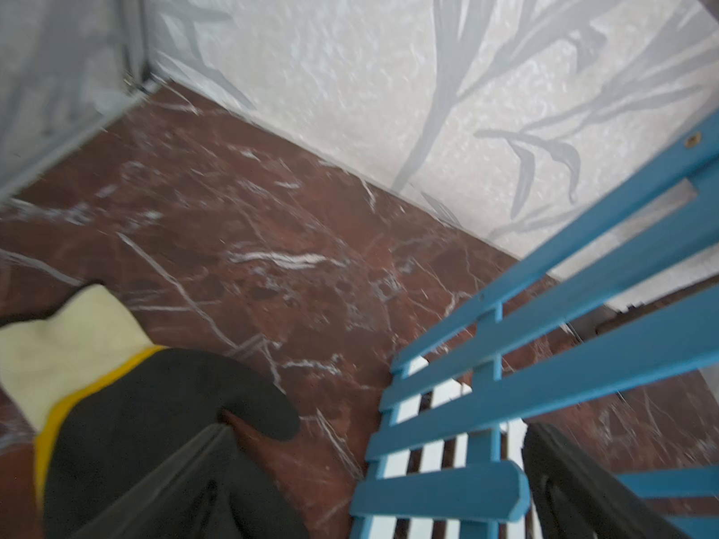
What's the distance between the gripper's fingertips and the black glove at pixel (159, 420)? Give it in cm. Format: JSON
Answer:
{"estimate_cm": 17.9}
